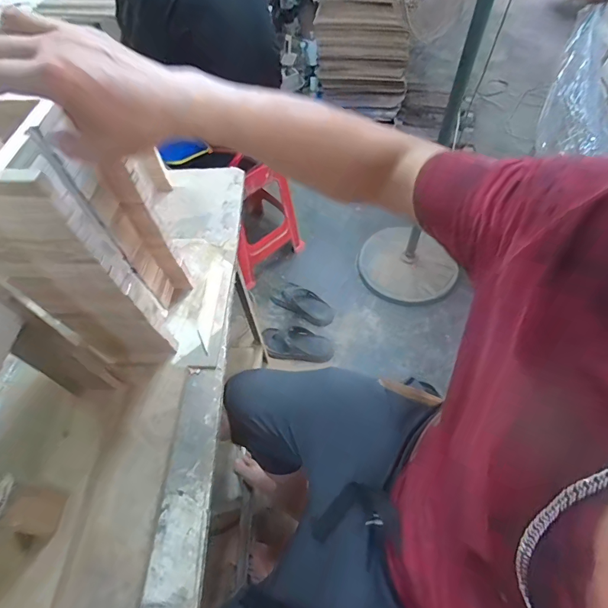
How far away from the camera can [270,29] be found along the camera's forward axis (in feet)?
3.14

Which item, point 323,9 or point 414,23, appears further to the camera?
point 323,9

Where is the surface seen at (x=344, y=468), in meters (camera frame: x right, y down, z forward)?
(0.067, 0.272, 0.606)

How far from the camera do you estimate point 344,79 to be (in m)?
1.84

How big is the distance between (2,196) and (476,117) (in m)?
2.21

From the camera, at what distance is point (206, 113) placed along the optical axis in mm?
321

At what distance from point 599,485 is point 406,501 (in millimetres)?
322

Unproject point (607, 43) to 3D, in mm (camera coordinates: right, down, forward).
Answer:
(1057, -908, 1279)

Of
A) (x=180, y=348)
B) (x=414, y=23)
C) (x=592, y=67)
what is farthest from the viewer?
(x=592, y=67)

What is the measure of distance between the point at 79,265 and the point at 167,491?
34.9 centimetres

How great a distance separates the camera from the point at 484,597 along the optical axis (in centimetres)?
25.3

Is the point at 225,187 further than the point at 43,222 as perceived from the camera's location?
Yes

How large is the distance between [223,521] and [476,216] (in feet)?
3.81

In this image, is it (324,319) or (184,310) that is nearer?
(184,310)

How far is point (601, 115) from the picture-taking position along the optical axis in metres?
1.26

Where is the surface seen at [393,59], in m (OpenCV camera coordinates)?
(0.411, -1.129, 1.694)

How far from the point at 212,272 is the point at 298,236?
923 millimetres

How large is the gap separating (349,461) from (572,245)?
0.50 m

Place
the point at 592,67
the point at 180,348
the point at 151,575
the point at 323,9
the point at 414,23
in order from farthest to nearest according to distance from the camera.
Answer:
1. the point at 323,9
2. the point at 592,67
3. the point at 414,23
4. the point at 180,348
5. the point at 151,575

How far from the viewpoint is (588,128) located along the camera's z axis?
128.4cm

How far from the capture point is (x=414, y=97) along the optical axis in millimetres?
1957

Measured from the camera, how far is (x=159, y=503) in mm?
533

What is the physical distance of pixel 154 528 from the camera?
0.52 m
